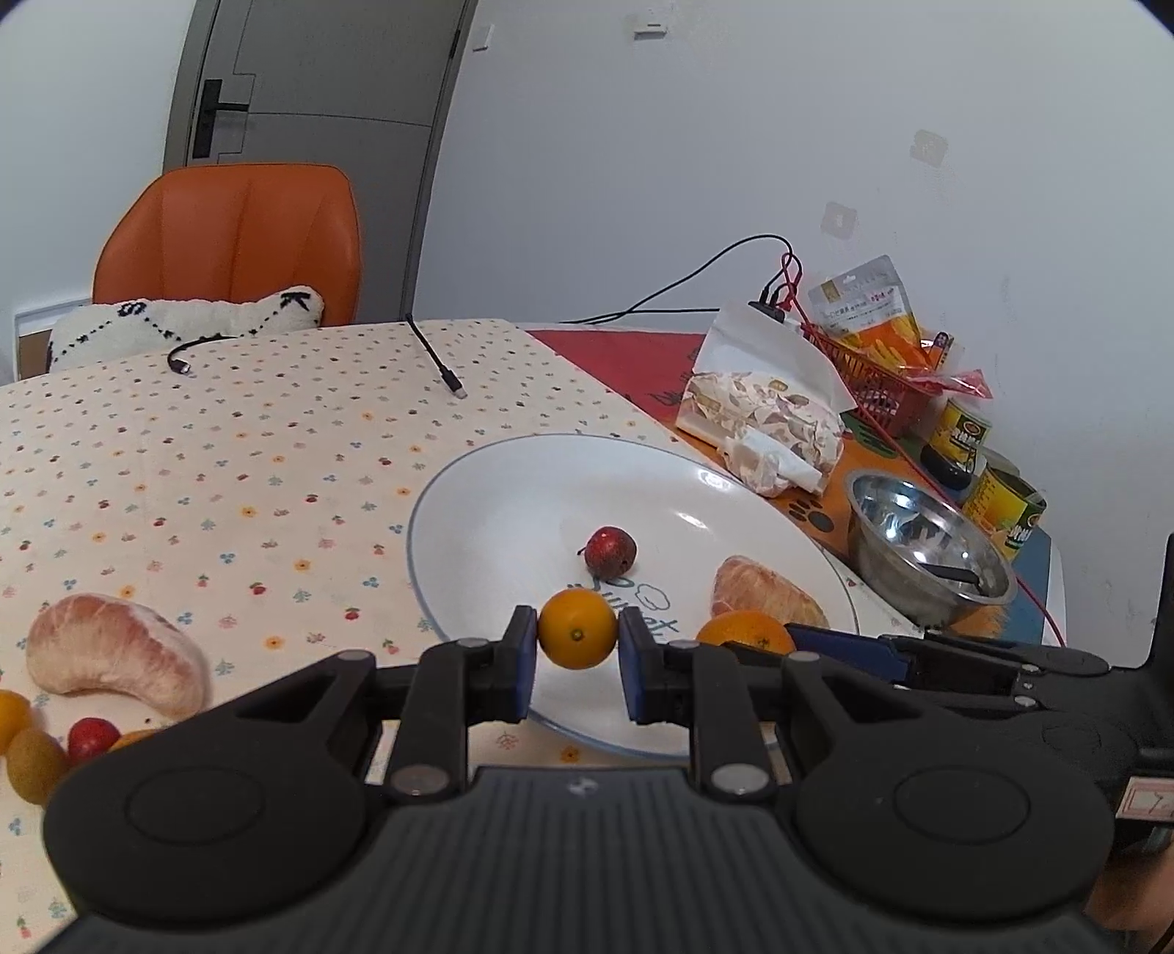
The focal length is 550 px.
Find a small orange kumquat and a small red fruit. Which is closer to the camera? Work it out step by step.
Small orange kumquat: at (578, 630), depth ~ 13.9 cm
Small red fruit: at (611, 551), depth ~ 25.0 cm
Depths: 13.9 < 25.0
Closer to the camera: small orange kumquat
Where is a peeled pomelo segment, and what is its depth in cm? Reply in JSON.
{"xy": [767, 595], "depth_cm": 23.0}
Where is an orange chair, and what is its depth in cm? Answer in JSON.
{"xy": [235, 243], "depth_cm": 68.1}
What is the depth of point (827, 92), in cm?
64.3
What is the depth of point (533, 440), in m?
0.29
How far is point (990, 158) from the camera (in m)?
0.50
